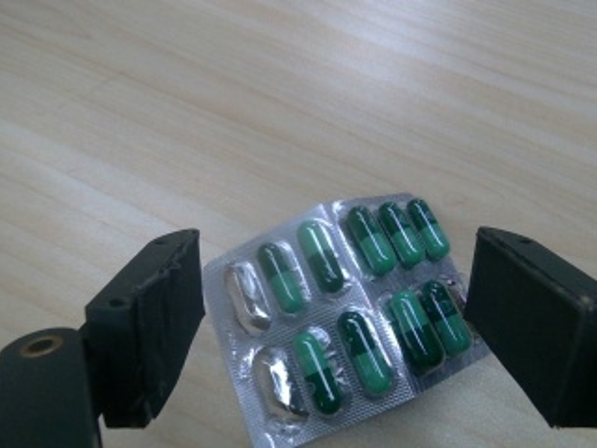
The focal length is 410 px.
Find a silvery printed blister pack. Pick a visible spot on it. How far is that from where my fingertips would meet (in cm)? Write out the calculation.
Where the fingertips would meet: at (329, 255), depth ≈ 11.2 cm
Silvery printed blister pack: at (334, 295), depth ≈ 10.8 cm
Forward = object depth - fingertip depth = 10.8 - 11.2 = -0.4 cm
Right of the fingertips ≈ 0.1 cm
Down from the fingertips ≈ 1.0 cm
Distance = sqrt(forward^2 + right^2 + down^2) = sqrt((-0.4)^2 + 0.1^2 + 1.0^2) = 1.1 cm
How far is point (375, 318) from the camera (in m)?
0.104
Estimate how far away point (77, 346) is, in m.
0.062
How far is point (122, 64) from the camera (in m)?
0.161
